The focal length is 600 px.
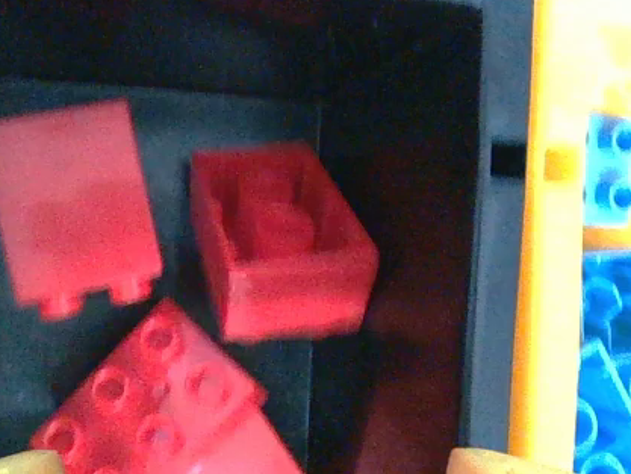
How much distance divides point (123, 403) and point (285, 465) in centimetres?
4.7

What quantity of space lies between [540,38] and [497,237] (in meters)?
0.034

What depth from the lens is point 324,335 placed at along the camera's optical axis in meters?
0.162

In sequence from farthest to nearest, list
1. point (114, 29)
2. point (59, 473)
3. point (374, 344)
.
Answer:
point (374, 344), point (114, 29), point (59, 473)

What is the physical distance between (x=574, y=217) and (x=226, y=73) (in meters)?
0.083

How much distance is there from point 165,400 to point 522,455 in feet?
0.242

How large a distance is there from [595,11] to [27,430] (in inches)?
6.15

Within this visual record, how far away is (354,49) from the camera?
0.125 meters

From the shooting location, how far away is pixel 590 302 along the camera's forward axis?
187mm

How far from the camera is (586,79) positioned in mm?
108

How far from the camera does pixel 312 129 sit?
0.558 ft

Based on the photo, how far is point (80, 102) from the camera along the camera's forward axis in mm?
150

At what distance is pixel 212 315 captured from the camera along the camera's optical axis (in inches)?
6.35

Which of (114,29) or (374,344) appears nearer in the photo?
(114,29)

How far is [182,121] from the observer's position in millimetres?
158

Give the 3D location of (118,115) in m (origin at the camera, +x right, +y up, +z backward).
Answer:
(-0.042, 0.026, -0.125)

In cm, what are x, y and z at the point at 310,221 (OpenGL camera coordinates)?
(-0.1, 0.3, -14.0)

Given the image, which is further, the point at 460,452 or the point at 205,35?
the point at 205,35

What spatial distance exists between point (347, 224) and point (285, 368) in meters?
0.055

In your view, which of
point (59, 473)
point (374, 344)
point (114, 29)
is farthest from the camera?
point (374, 344)

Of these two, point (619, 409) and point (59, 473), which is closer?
point (59, 473)

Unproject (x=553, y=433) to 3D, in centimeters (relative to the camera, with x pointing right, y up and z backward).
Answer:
(4.1, -3.4, -10.6)

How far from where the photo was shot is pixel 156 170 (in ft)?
0.512
